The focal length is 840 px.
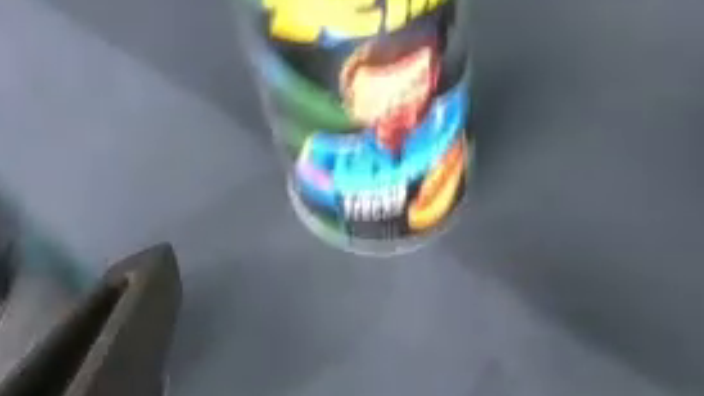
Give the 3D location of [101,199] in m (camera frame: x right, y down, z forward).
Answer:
(-0.090, 0.002, 0.320)

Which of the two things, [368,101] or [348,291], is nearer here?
[368,101]

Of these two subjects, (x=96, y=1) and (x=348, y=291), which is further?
(x=96, y=1)

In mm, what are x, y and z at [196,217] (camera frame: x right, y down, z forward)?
(-55, 8, 312)

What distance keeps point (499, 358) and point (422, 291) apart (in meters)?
0.04

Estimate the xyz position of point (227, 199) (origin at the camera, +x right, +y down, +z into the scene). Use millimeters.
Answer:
(-45, 1, 315)

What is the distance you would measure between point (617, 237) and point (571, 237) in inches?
0.64

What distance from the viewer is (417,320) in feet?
0.93

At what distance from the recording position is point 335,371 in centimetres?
27.7

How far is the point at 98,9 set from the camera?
0.37 meters

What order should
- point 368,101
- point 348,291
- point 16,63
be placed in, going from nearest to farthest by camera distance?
point 368,101 → point 348,291 → point 16,63

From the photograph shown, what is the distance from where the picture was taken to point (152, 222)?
313mm

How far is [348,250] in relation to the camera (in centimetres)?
30.0

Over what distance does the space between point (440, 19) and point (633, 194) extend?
0.13 metres

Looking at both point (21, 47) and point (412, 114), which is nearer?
point (412, 114)

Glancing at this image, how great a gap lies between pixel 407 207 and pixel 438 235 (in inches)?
1.30

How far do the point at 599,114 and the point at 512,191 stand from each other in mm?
48

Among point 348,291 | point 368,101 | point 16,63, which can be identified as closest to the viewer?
point 368,101

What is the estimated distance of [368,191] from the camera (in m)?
0.26

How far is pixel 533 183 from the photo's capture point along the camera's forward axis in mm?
306

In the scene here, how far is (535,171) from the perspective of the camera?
12.16 inches

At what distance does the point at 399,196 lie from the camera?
0.26m

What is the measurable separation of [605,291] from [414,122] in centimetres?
10.0
